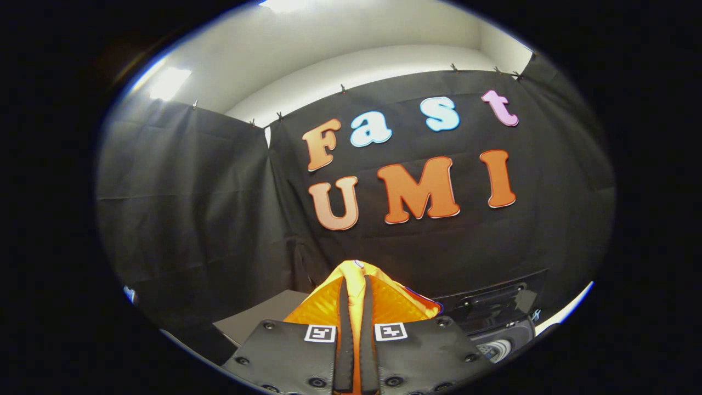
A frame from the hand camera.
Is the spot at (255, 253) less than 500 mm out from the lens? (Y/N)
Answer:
N
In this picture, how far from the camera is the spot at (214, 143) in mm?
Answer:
718
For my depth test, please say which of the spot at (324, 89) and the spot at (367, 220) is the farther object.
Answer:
spot at (324, 89)
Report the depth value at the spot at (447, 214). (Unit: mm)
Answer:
763
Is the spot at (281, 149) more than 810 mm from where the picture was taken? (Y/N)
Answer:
Y
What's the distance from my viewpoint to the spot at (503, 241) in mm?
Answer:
630
